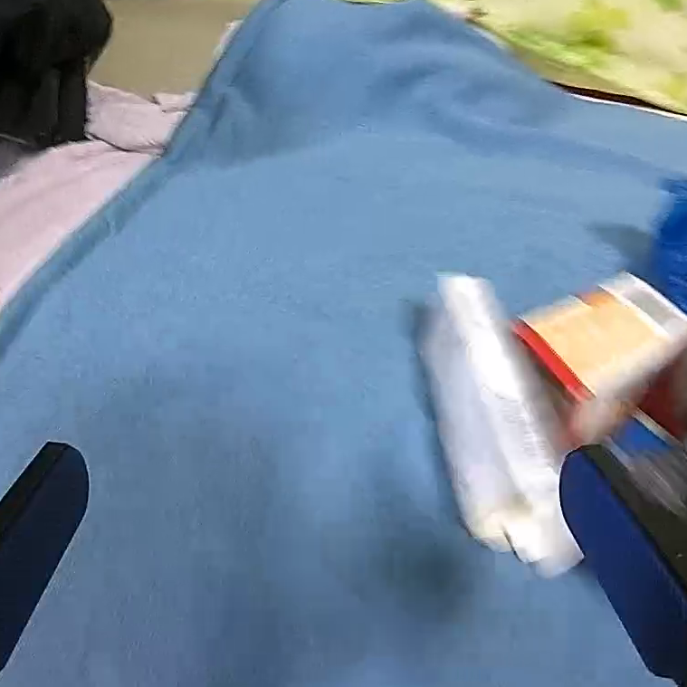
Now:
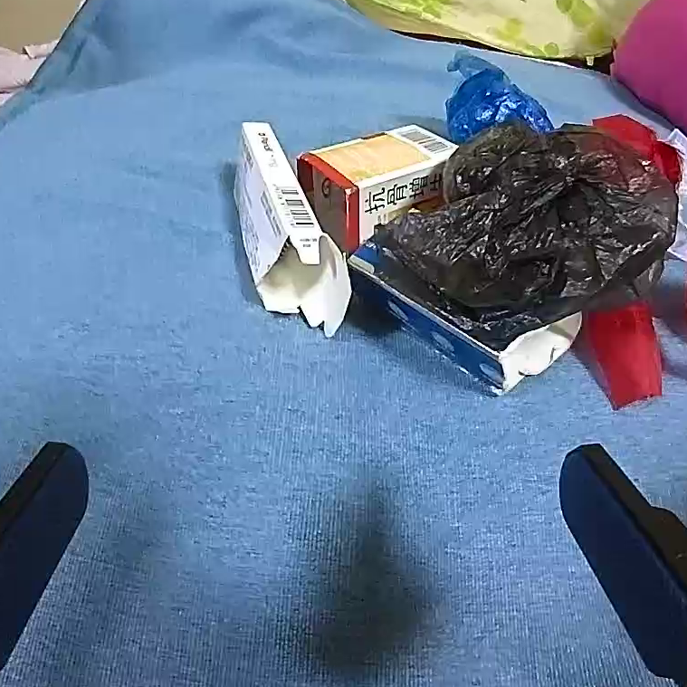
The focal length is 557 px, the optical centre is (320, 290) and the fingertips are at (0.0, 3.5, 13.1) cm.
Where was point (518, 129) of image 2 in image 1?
out of view
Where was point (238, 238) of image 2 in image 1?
[433, 427]
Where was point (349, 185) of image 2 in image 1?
[575, 383]
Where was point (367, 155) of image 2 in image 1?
[593, 335]
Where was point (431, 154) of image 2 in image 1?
[658, 328]
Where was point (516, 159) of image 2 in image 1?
out of view
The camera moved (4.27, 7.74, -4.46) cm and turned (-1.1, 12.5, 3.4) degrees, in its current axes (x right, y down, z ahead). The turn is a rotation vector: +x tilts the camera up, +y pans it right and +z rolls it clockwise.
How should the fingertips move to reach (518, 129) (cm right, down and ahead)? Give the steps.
In image 1: out of view, so can't triangulate
Depth by eye ≈ 22.9 cm
Right of the camera ≈ 8.8 cm
Down from the camera ≈ -7.1 cm
Offset = (right, down, depth) − fingertips = (8.8, -7.1, 22.9) − (0.0, 3.5, 13.1) = (8.8, -10.6, 9.8) cm
Would closing now pinch that exact spot? no
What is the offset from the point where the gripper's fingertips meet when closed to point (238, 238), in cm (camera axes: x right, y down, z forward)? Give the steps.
In image 1: (433, 427)
Lens distortion: small
With the camera's turn undone = (433, 427) rotated by (1.1, -12.5, -3.4) degrees = (317, 410)
Parallax in y = 410 − 238 = 172 px
Pixels from centre = 410 − 290 = 120 px
Depth = (focal length × move down − pixels from centre × move ahead) / parallax = (557 × 7.74 − 120 × (-4.46)) / 172 = (4311.18 − (-535.2)) / 172 = 4846.38 / 172 = 28.2 cm
Right of the camera = (x − centre x) × depth / focal length = (238 − 320) × 28.2 / 557 = -4.2 cm
Down from the camera = (y − centre y) × depth / focal length = (238 − 290) × 28.2 / 557 = -2.6 cm
Offset = (right, down, depth) − fingertips = (-4.2, -2.6, 28.2) − (0.0, 3.5, 13.1) = (-4.2, -6.1, 15.1) cm
Would closing now pinch that exact spot? no
